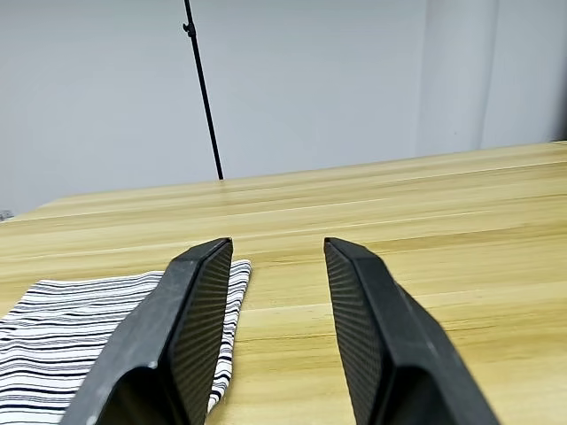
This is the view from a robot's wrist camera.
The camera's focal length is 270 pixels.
Operator: Is the spot at pixel (326, 67) nearer to the camera than the spot at pixel (435, 277), or the other way round?
Robot: spot at pixel (435, 277)
Operator: Do you think the spot at pixel (301, 101) or the spot at pixel (5, 379) is closer to the camera?
Robot: spot at pixel (5, 379)
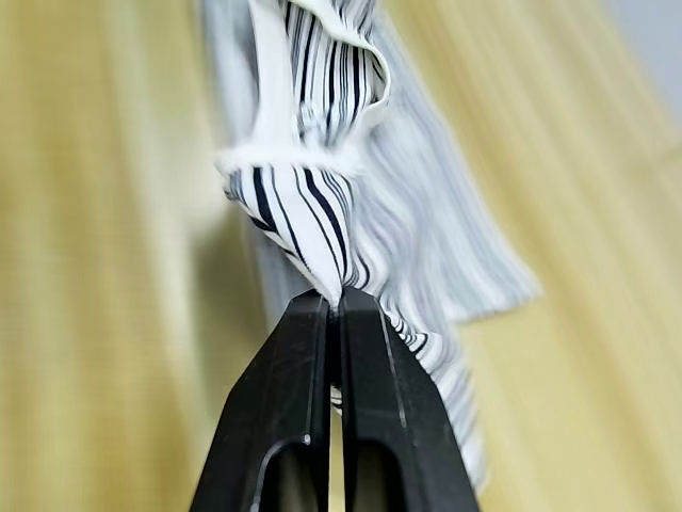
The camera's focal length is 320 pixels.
Operator: Is the spot at pixel (336, 78) nearer to the camera than the spot at pixel (310, 323), or the other way round?
Robot: spot at pixel (310, 323)
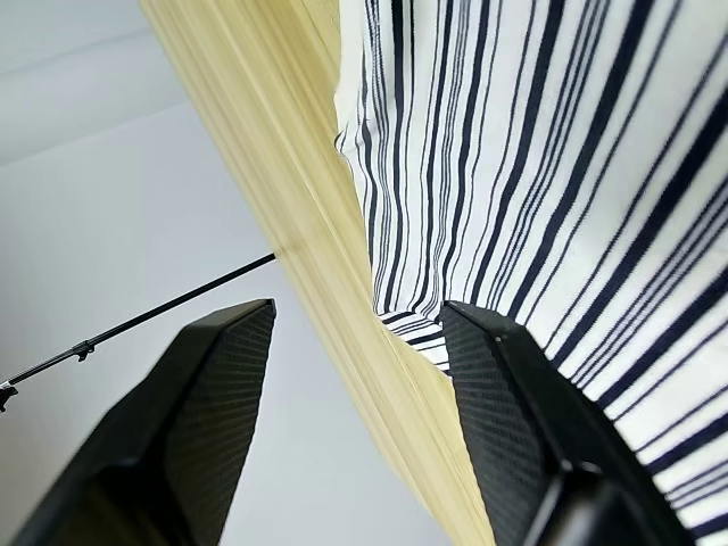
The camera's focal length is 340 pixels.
Operator: Is the spot at pixel (712, 173) nearer to the camera than the spot at pixel (473, 100), or the other way round?
Robot: spot at pixel (712, 173)
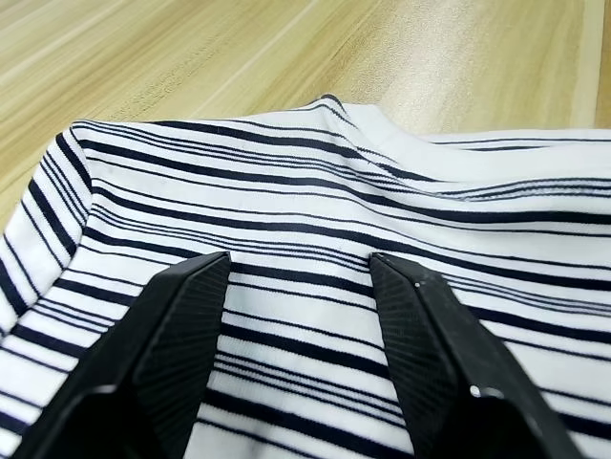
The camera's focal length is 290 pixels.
Operator: Is the spot at pixel (569, 195) nearer to the camera than the spot at pixel (410, 131), or the other way round?
Robot: spot at pixel (569, 195)
